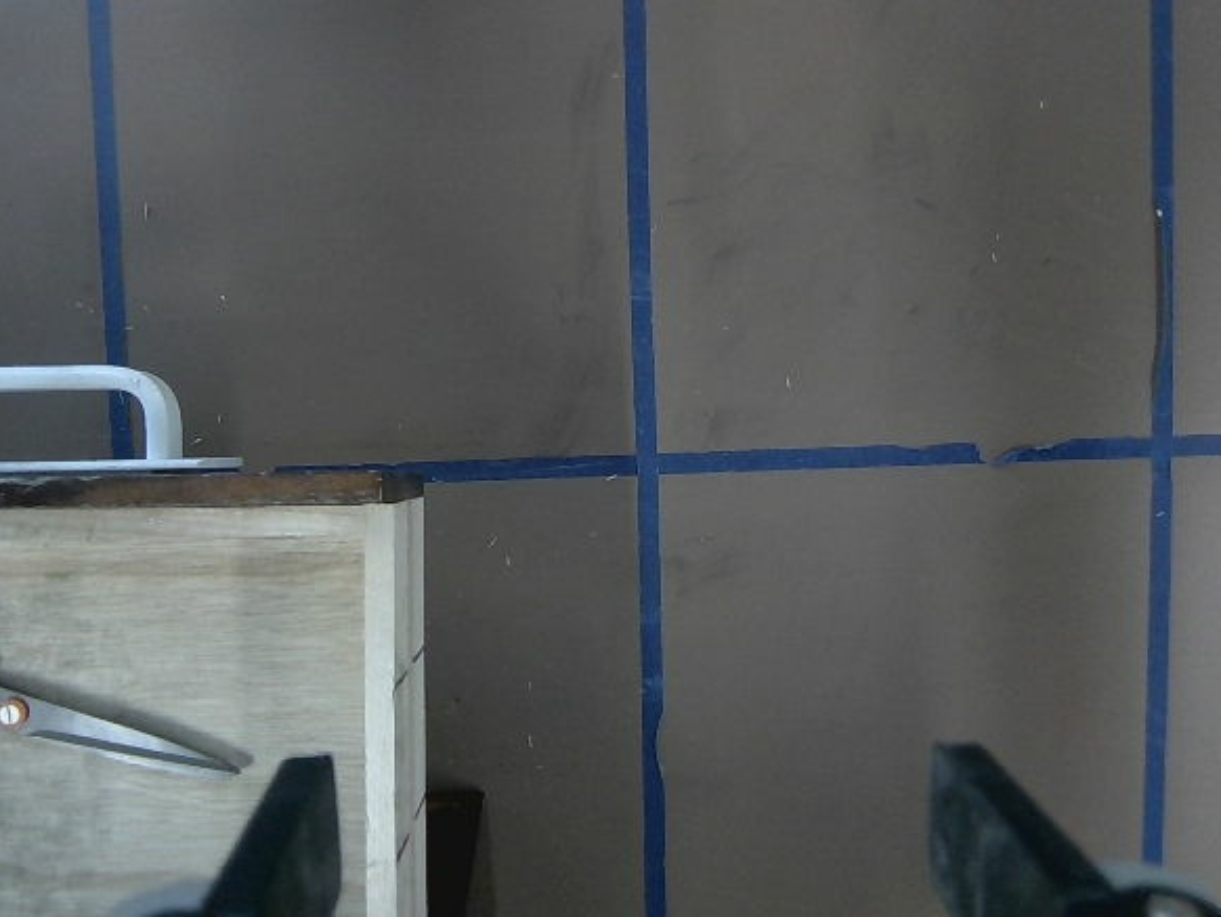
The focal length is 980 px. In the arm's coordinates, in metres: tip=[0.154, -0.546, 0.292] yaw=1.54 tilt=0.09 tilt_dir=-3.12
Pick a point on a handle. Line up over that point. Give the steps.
Handle: pixel (145, 387)
Spot straight below the gripper: (589, 532)
Error right in the image: about -0.143 m
Error up in the image: about 0.068 m
Image right, in the arm's axes = (cos(yaw), sin(yaw)) = (cos(1.54), sin(1.54)) = (0.031, 1.000)
Image up, in the arm's axes = (-sin(yaw), cos(yaw)) = (-1.000, 0.031)
Move = error right * image right + error up * image up = -0.143 * (0.031, 1.000) + 0.068 * (-1.000, 0.031) = (-0.072, -0.141) m
New position = tip + move = (0.154, -0.546) + (-0.072, -0.141) = (0.082, -0.687) m
Distance to move = sqrt((-0.072)^2 + (-0.141)^2) = 0.158 m
Lined up before moving (within 0.02 m)? 0.158 >= 0.02, so no
